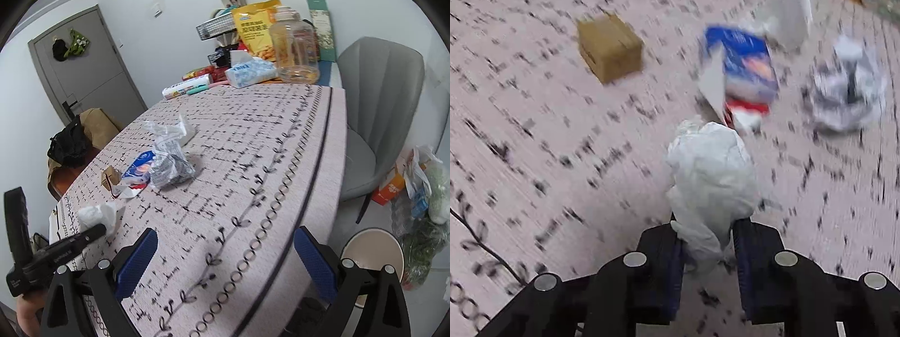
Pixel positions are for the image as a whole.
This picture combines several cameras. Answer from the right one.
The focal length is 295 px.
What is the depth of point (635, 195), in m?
0.148
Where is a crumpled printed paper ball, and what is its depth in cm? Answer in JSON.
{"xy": [847, 92], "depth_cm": 18.8}
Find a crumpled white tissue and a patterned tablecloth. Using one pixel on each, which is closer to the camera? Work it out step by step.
Crumpled white tissue: pixel (711, 178), depth: about 10.0 cm
Patterned tablecloth: pixel (469, 111), depth: about 14.9 cm
Depths: 10.0 < 14.9
Closer to the camera: crumpled white tissue
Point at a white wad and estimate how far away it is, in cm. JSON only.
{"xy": [785, 18], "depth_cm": 24.0}
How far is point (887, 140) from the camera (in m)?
0.227
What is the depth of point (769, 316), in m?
0.063
